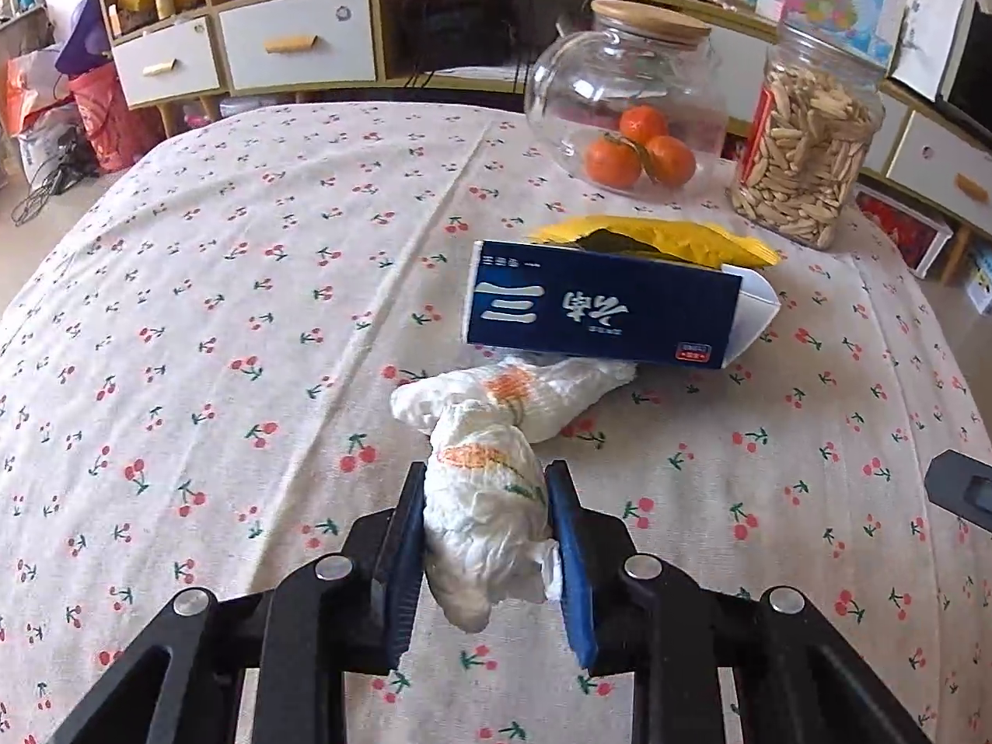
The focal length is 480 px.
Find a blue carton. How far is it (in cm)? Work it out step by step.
Location: (600, 313)
Opposite edges: (600, 359), (613, 255)
Span in the image = √((613 − 600)² + (359 − 255)²) = 105 px
Physical span ≈ 4.0 cm
Depth = focal length × physical span / span in the image = 480 × 4.0 / 105 = 18.3 cm
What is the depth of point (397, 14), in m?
0.721
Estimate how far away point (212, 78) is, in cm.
81.8
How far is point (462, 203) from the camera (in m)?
0.292
